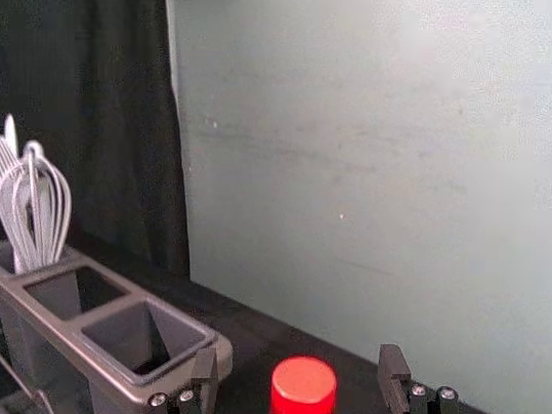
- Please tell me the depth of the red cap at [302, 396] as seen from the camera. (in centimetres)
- The red cap at [302, 396] sits about 17.1 cm away.
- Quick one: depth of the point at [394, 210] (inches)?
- 28.2 in from the camera.
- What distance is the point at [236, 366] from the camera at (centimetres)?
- Looks like 43.3 cm.
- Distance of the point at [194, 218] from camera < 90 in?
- yes
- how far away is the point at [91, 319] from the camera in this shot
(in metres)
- The camera is 0.231 m from the point at [91, 319].
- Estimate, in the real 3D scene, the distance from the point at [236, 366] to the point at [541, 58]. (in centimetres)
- The distance is about 55.2 cm.
